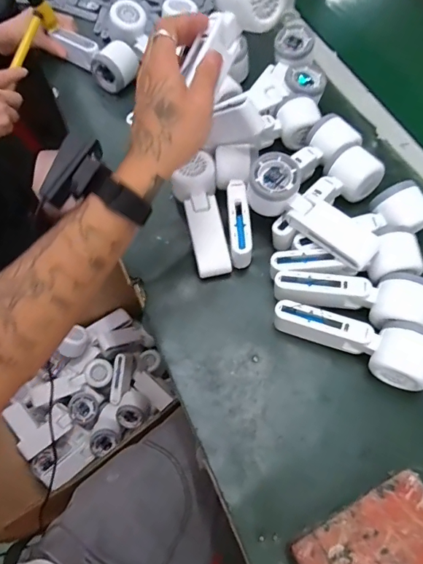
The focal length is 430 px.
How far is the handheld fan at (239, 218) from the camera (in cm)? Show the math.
Edge pixels: (235, 145), (235, 268)
True span ≈ 15.6 cm
Span in pixels = 268 - 145 = 123 px
Distance = focal length * true span / span in pixels = 430 * 15.6 / 123 = 54.5 cm
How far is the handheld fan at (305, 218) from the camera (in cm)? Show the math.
Edge pixels: (250, 171), (378, 246)
True span ≈ 16.9 cm
Span in pixels = sqrt((378 - 250)^2 + (246 - 171)^2) = 148 px
Distance = focal length * true span / span in pixels = 430 * 16.9 / 148 = 49.1 cm
